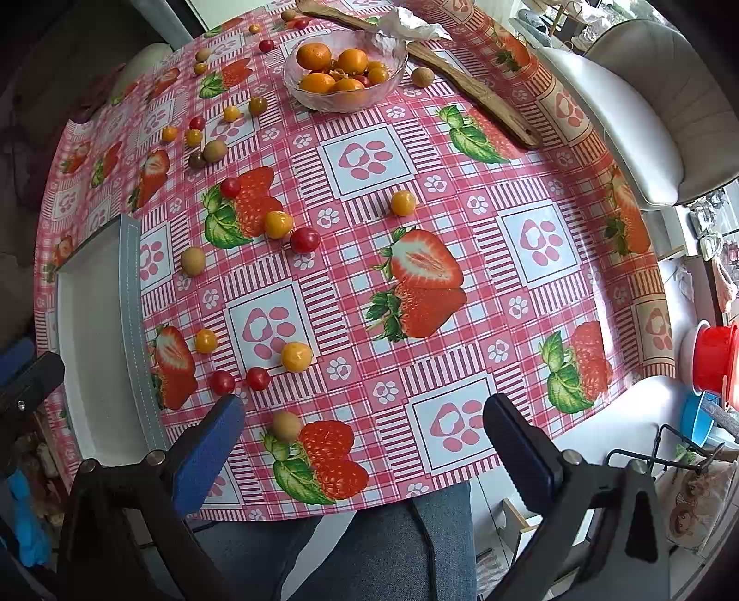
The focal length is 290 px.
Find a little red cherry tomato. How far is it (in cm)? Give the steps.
Pixel: (304, 241)
Endpoints: (290, 242), (319, 238)
Apparent span = √((319 − 290)² + (242 − 238)²) = 29 px
Real span ≈ 2.3 cm
Depth = focal length × real span / apparent span = 290 × 2.3 / 29 = 23.0 cm
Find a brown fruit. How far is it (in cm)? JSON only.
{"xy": [216, 149], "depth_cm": 22.9}
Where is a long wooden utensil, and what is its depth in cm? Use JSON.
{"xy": [486, 99], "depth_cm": 21.7}
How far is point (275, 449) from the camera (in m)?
0.226
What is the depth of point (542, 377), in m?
0.207
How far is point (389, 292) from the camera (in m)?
0.225
